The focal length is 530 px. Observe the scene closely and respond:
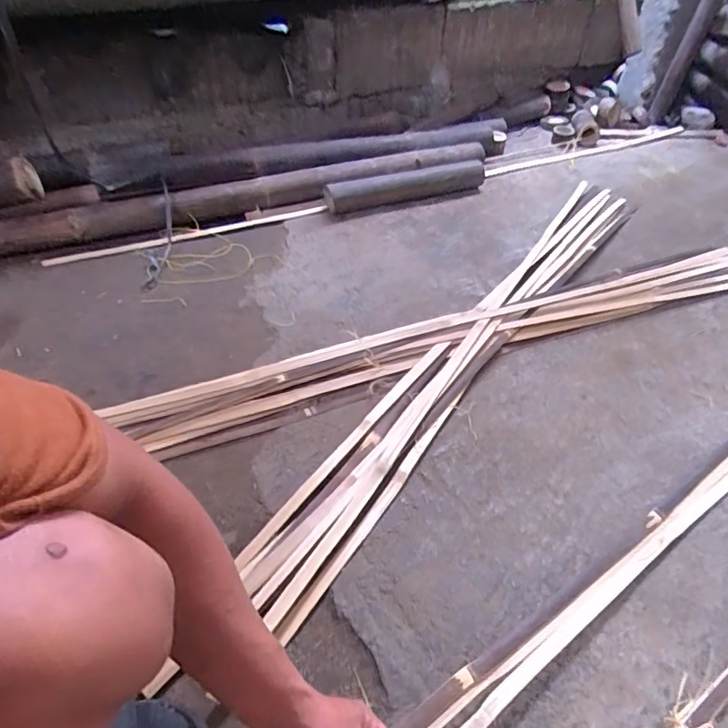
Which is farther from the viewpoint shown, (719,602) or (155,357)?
(155,357)

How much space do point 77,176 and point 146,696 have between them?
112.1cm

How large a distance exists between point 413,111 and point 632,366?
3.521 feet

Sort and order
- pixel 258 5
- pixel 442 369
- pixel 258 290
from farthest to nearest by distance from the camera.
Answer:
pixel 258 5 → pixel 258 290 → pixel 442 369

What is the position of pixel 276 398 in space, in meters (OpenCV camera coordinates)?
(-0.145, 0.060, 0.912)

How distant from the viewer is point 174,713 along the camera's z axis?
53.7cm

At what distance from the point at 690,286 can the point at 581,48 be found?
1.16 metres

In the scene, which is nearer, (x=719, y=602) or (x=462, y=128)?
(x=719, y=602)

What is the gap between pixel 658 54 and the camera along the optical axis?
1.83 metres

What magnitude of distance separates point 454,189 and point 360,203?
10.93 inches

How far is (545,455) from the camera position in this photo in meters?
0.82

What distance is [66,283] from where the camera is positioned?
3.815 feet

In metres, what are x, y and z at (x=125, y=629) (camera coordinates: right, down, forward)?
(-0.103, 0.116, 0.231)

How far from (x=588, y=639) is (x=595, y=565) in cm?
10.3

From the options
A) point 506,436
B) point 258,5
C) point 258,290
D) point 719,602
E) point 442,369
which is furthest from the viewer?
point 258,5

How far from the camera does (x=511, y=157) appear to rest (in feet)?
5.47

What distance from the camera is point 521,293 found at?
1110 millimetres

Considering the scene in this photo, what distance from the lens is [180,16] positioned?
136.8cm

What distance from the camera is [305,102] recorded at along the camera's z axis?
1648 mm

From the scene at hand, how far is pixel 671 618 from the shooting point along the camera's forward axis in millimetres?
624

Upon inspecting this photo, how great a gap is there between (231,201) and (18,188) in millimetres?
423

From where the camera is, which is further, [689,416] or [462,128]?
[462,128]

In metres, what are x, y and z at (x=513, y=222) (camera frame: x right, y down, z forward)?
(0.402, -0.375, 1.420)
